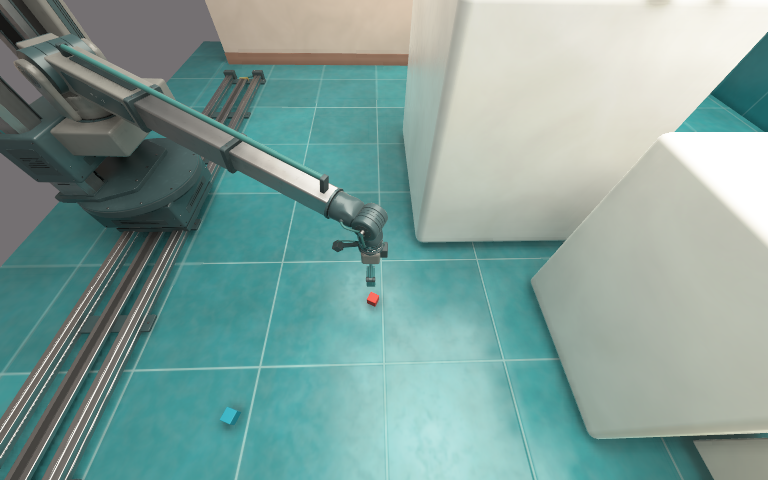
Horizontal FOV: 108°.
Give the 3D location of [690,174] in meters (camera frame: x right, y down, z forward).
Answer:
(0.586, -0.125, 0.541)

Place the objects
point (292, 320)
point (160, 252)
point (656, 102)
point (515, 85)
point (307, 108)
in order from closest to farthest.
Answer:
point (515, 85) < point (656, 102) < point (292, 320) < point (160, 252) < point (307, 108)

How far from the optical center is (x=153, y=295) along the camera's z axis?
1.027 meters

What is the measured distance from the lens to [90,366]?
2.921 feet

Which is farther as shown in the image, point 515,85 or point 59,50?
point 59,50

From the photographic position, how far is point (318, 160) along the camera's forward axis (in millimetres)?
1543

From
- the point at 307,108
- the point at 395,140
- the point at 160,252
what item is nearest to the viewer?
the point at 160,252

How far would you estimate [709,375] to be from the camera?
515 mm

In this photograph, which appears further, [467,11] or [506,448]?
[506,448]

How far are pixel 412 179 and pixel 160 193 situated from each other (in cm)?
98.5

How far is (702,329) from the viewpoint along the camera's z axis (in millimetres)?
525

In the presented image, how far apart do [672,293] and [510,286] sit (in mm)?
543

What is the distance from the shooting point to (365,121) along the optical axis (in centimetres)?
177.9

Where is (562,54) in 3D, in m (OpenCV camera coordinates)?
(0.401, -0.417, 0.636)

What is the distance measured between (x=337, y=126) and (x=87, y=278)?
1368 mm

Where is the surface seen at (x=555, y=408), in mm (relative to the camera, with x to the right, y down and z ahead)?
(522, 513, 862)

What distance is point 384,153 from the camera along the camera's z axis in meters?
1.590

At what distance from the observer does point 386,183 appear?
1444 mm

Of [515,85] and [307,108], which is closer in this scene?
[515,85]

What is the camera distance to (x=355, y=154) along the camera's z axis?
5.184 ft

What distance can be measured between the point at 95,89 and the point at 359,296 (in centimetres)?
95.2

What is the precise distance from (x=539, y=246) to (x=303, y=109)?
1.612m

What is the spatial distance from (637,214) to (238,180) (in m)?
1.556
